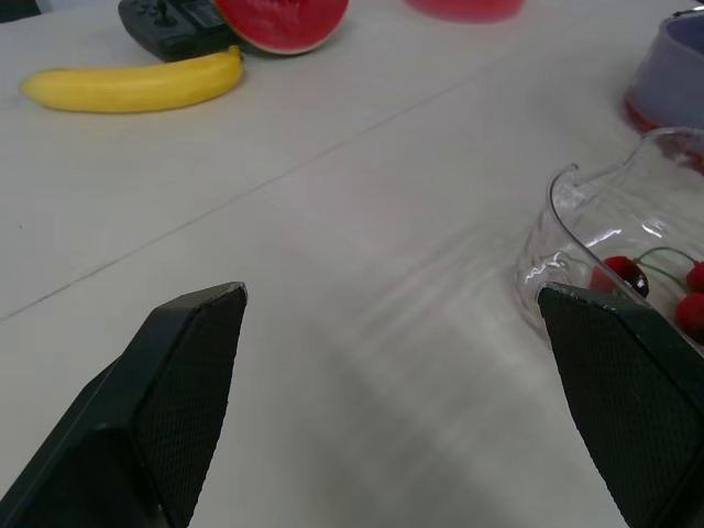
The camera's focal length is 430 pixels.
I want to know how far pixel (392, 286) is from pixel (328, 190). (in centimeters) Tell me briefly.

Taking depth into account, pixel (392, 286) and pixel (328, 190) are 9.2 cm apart.

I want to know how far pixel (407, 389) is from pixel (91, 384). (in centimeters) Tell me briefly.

Taking depth into account, pixel (407, 389) and pixel (91, 384) are 17.5 cm apart.

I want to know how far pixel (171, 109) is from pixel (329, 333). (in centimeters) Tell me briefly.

Taking depth into account, pixel (171, 109) and pixel (329, 333) are 25.8 cm apart.

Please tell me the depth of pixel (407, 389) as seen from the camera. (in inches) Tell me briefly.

In this image, the depth of pixel (407, 389) is roughly 8.6 in.

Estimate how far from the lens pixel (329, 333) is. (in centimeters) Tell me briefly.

Pixel (329, 333) sits 23.5 cm from the camera.

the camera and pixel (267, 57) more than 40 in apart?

No.

